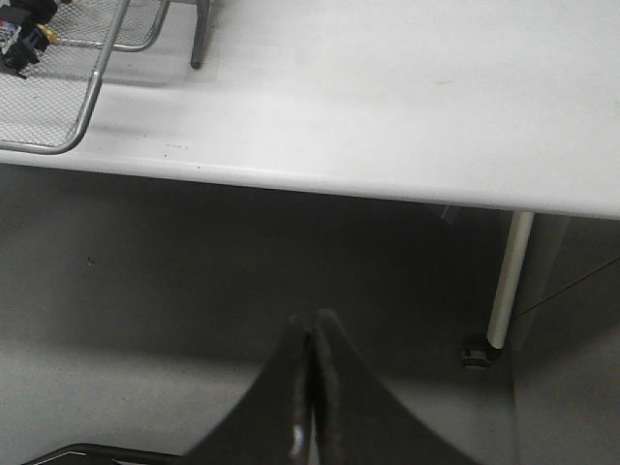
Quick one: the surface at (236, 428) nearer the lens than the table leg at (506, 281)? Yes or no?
yes
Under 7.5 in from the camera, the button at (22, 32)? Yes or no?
no
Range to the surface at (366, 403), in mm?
74 mm
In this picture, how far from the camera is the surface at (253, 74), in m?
0.47 m
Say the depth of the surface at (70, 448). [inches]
37 in
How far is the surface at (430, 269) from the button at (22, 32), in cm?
101 cm
